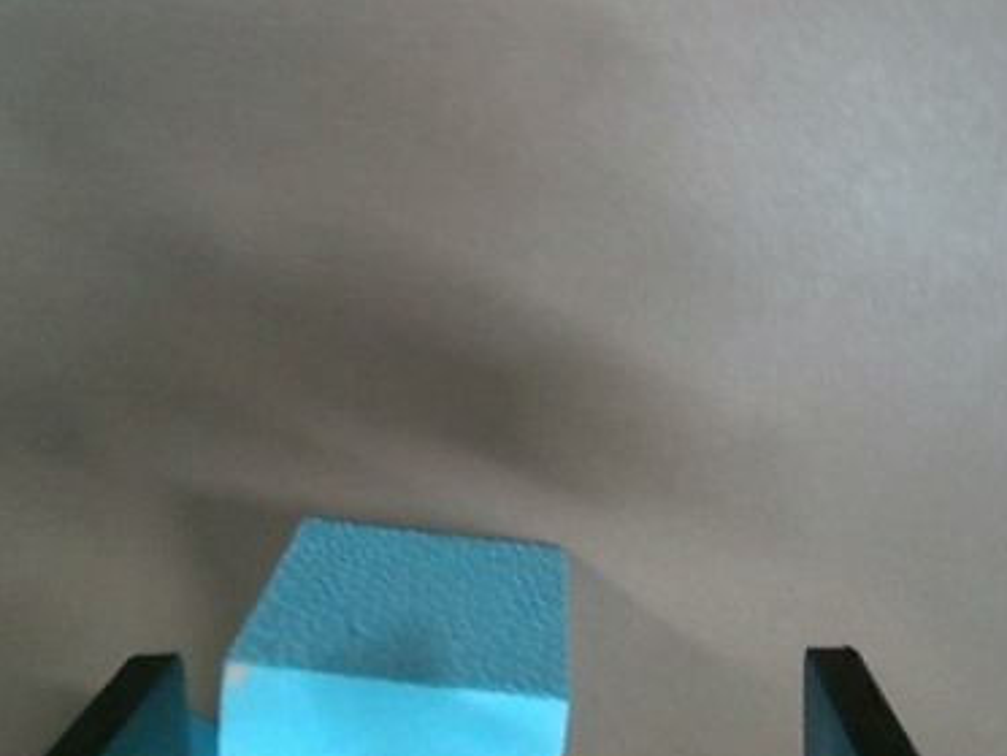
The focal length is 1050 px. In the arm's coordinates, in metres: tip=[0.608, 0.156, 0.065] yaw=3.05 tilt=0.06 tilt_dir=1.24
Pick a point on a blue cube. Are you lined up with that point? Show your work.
Blue cube: pixel (401, 735)
Spot straight below the gripper: (518, 499)
Error right in the image ~ -0.018 m
Error up in the image ~ -0.022 m
Image right, in the arm's axes = (cos(yaw), sin(yaw)) = (cos(3.05), sin(3.05)) = (-0.996, 0.091)
Image up, in the arm's axes = (-sin(yaw), cos(yaw)) = (-0.091, -0.996)
Move = error right * image right + error up * image up = -0.018 * (-0.996, 0.091) + (-0.022) * (-0.091, -0.996) = (0.020, 0.020) m
Goal = tip + move = (0.608, 0.156) + (0.020, 0.020) = (0.628, 0.176) m
Distance to move = sqrt(0.020**2 + 0.020**2) = 0.028 m
Lined up (within 0.02 m)? 0.028 >= 0.02, so no
